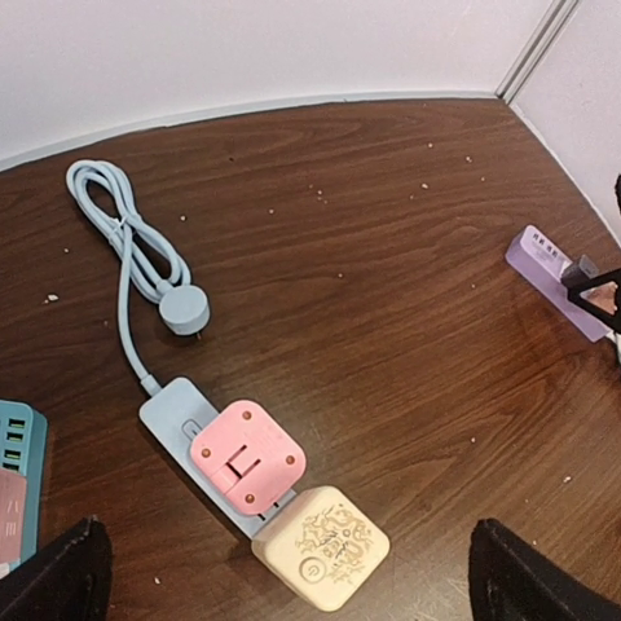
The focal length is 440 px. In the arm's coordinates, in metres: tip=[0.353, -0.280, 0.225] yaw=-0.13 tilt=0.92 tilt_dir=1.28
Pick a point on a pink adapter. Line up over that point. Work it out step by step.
Pink adapter: at (246, 456)
Going straight down, the gripper lands at: (228, 535)
Offset right in the picture ≈ 0.006 m
Offset up in the picture ≈ 0.051 m
Picture right, in the arm's axes = (cos(yaw), sin(yaw)) = (cos(-0.13), sin(-0.13)) = (0.992, -0.130)
Picture up, in the arm's axes = (-sin(yaw), cos(yaw)) = (0.130, 0.992)
Move = offset right × picture right + offset up × picture up = 0.006 × (0.992, -0.130) + 0.051 × (0.130, 0.992) = (0.013, 0.050) m
Goal = tip + move = (0.353, -0.280) + (0.013, 0.050) = (0.366, -0.230) m
Distance to move = √(0.013² + 0.050²) = 0.052 m
Lined up before moving (within 0.02 m)? 0.052 ≥ 0.02, so no
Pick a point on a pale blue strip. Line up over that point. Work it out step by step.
Pale blue strip: at (168, 414)
Going straight down, the gripper lands at: (228, 535)
Offset right in the picture ≈ -0.047 m
Offset up in the picture ≈ 0.080 m
Picture right, in the arm's axes = (cos(yaw), sin(yaw)) = (cos(-0.13), sin(-0.13)) = (0.992, -0.130)
Picture up, in the arm's axes = (-sin(yaw), cos(yaw)) = (0.130, 0.992)
Move = offset right × picture right + offset up × picture up = -0.047 × (0.992, -0.130) + 0.080 × (0.130, 0.992) = (-0.036, 0.085) m
Goal = tip + move = (0.353, -0.280) + (-0.036, 0.085) = (0.317, -0.195) m
Distance to move = √((-0.036)² + 0.085²) = 0.092 m
Lined up before moving (within 0.02 m)? 0.092 ≥ 0.02, so no
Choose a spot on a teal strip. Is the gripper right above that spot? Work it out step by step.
Teal strip: at (0, 446)
Going straight down, the gripper lands at: (228, 535)
Offset right in the picture ≈ -0.164 m
Offset up in the picture ≈ 0.041 m
Picture right, in the arm's axes = (cos(yaw), sin(yaw)) = (cos(-0.13), sin(-0.13)) = (0.992, -0.130)
Picture up, in the arm's axes = (-sin(yaw), cos(yaw)) = (0.130, 0.992)
Move = offset right × picture right + offset up × picture up = -0.164 × (0.992, -0.130) + 0.041 × (0.130, 0.992) = (-0.157, 0.062) m
Goal = tip + move = (0.353, -0.280) + (-0.157, 0.062) = (0.196, -0.218) m
Distance to move = √((-0.157)² + 0.062²) = 0.169 m
Lined up (within 0.02 m)? 0.169 ≥ 0.02, so no
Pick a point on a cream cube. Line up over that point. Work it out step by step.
Cream cube: at (320, 547)
Going straight down, the gripper lands at: (228, 535)
Offset right in the picture ≈ 0.043 m
Offset up in the picture ≈ -0.005 m
Picture right, in the arm's axes = (cos(yaw), sin(yaw)) = (cos(-0.13), sin(-0.13)) = (0.992, -0.130)
Picture up, in the arm's axes = (-sin(yaw), cos(yaw)) = (0.130, 0.992)
Move = offset right × picture right + offset up × picture up = 0.043 × (0.992, -0.130) + (-0.005) × (0.130, 0.992) = (0.042, -0.011) m
Goal = tip + move = (0.353, -0.280) + (0.042, -0.011) = (0.395, -0.291) m
Distance to move = √(0.042² + (-0.011)²) = 0.043 m
Lined up before moving (within 0.02 m)? 0.043 ≥ 0.02, so no
